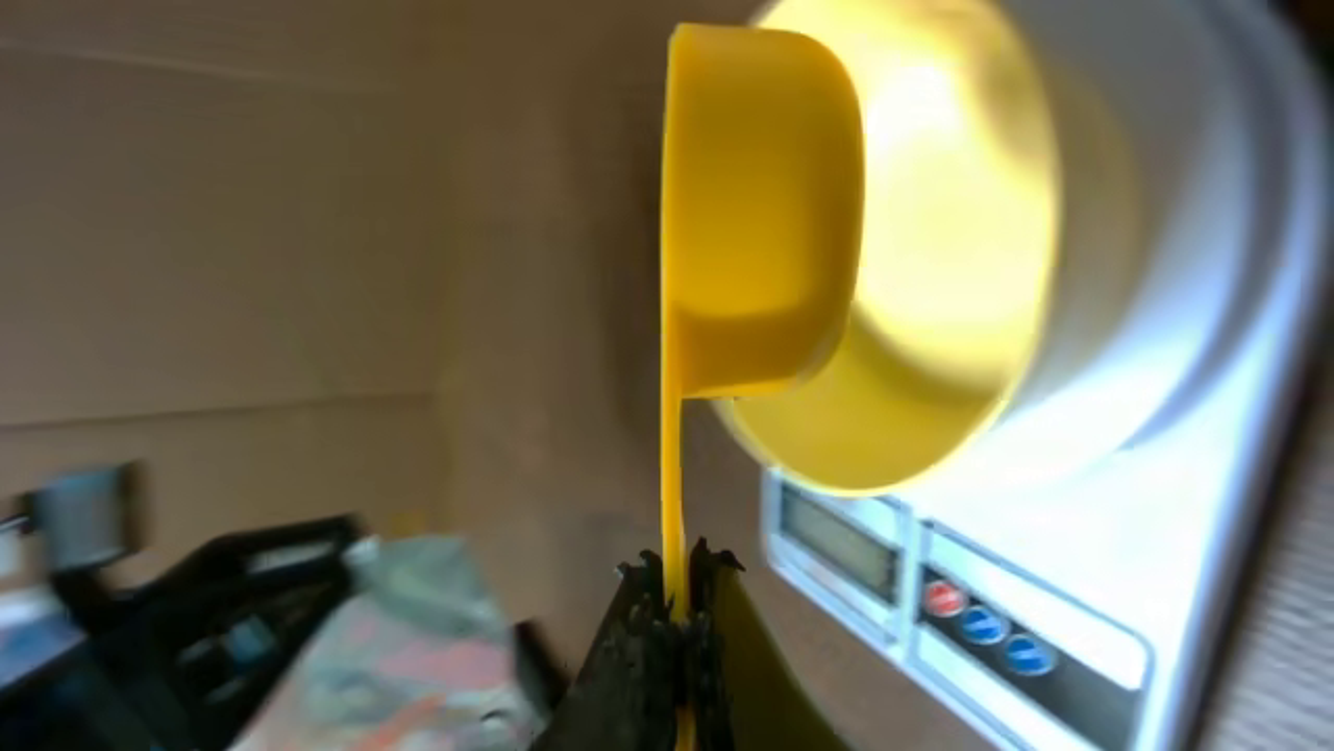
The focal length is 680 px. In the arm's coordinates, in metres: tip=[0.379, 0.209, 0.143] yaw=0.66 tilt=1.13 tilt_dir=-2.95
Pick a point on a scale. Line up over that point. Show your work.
Scale: pixel (1207, 480)
Spot straight below the gripper: (1146, 526)
Offset right in the picture ≈ 0.012 m
Offset up in the picture ≈ 0.012 m
Picture right, in the arm's axes = (cos(yaw), sin(yaw)) = (cos(0.66), sin(0.66)) = (0.790, 0.613)
Picture up, in the arm's axes = (-sin(yaw), cos(yaw)) = (-0.613, 0.790)
Move = offset right × picture right + offset up × picture up = 0.012 × (0.790, 0.613) + 0.012 × (-0.613, 0.790) = (0.002, 0.017) m
Target = tip + move = (0.379, 0.209) + (0.002, 0.017) = (0.381, 0.226) m
Distance to move = √(0.002² + 0.017²) = 0.017 m
Already lined up (within 0.02 m)? 0.017 < 0.02, so yes
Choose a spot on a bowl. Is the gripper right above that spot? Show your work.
Bowl: pixel (949, 272)
Spot straight below the gripper: (1146, 526)
Offset right in the picture ≈ -0.037 m
Offset up in the picture ≈ 0.060 m
Picture right, in the arm's axes = (cos(yaw), sin(yaw)) = (cos(0.66), sin(0.66)) = (0.790, 0.613)
Picture up, in the arm's axes = (-sin(yaw), cos(yaw)) = (-0.613, 0.790)
Move = offset right × picture right + offset up × picture up = -0.037 × (0.790, 0.613) + 0.060 × (-0.613, 0.790) = (-0.066, 0.025) m
Target = tip + move = (0.379, 0.209) + (-0.066, 0.025) = (0.313, 0.234) m
Distance to move = √((-0.066)² + 0.025²) = 0.071 m
Lined up (within 0.02 m)? 0.071 ≥ 0.02, so no
